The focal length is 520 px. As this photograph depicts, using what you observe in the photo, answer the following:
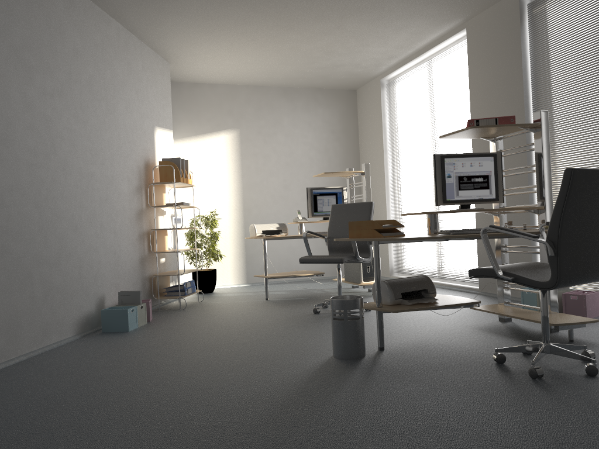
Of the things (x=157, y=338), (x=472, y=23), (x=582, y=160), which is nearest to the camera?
(x=157, y=338)

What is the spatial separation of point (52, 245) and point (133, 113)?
79.7 inches

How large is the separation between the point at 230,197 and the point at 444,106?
3.25m

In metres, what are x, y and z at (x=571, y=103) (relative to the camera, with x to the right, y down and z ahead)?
(2.36, -1.05, 4.50)

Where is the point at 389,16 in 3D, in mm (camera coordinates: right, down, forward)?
(940, -2182, 5429)

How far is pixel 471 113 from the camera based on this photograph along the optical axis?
568cm

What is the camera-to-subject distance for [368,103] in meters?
7.98

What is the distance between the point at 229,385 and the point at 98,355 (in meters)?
1.32

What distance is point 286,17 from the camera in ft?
17.5

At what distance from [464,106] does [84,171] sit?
4.21 meters

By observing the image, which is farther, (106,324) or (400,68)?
(400,68)

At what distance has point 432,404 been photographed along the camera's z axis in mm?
2335

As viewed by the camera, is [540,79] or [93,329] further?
[540,79]

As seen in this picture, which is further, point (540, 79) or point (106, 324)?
point (540, 79)

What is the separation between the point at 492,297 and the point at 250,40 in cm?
389

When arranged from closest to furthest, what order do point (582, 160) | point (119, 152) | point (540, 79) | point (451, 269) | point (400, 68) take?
point (582, 160), point (540, 79), point (119, 152), point (451, 269), point (400, 68)

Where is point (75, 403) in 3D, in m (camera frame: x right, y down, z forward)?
(-1.12, 0.89, 2.58)

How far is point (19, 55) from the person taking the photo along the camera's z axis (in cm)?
373

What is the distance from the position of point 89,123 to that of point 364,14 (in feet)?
9.63

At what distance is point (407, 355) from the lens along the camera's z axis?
3219mm

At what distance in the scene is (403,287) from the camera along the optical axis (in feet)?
11.4

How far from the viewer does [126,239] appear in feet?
17.1

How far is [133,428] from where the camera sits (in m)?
2.21
